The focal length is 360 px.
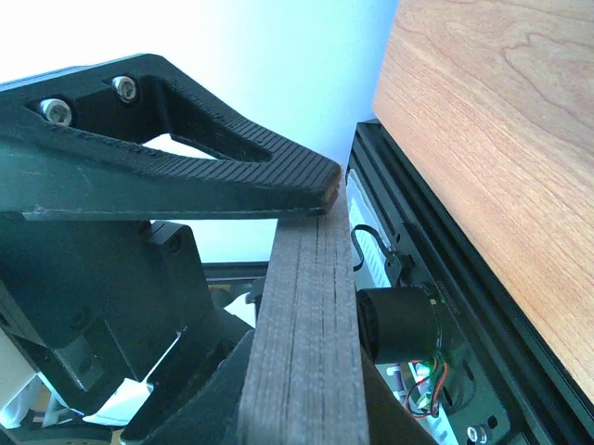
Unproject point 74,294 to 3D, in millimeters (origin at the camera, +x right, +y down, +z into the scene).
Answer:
(-67, 22, 108)

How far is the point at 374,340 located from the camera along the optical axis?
0.28 metres

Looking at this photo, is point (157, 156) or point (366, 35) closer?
point (157, 156)

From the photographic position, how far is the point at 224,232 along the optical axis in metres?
0.64

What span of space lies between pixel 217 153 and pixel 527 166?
7.67 inches

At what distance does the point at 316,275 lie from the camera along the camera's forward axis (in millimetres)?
64

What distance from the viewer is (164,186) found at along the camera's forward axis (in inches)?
2.88

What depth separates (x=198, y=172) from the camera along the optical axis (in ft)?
0.24

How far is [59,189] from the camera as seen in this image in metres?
0.07

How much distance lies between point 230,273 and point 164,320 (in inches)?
21.39

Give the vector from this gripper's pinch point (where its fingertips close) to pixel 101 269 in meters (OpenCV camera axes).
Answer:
(-0.063, -0.019, 0.019)

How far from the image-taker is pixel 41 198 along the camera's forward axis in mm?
75

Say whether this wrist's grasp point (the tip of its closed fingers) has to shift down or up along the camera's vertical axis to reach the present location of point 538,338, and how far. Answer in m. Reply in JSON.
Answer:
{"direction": "down", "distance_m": 0.037}

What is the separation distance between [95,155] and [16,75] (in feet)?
1.58

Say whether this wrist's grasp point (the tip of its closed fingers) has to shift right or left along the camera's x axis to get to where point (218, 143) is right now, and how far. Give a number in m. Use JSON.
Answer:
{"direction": "left", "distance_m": 0.022}

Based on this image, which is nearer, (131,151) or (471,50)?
(131,151)

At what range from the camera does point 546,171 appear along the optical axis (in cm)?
20.1

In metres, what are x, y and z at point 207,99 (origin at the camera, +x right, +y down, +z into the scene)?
(-0.025, -0.034, 0.102)

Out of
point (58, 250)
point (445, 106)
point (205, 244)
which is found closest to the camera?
point (58, 250)

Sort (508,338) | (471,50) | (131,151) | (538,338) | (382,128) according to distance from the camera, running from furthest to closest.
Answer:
(382,128)
(471,50)
(508,338)
(538,338)
(131,151)

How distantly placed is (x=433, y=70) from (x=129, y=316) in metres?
0.30

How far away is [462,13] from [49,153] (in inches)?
11.97

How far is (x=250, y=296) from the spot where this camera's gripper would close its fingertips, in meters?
0.20

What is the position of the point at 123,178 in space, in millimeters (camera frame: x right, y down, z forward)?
(-35, -9, 72)

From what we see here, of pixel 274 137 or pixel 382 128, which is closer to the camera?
pixel 274 137

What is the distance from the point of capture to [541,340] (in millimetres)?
215

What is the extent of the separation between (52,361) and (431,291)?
265 mm
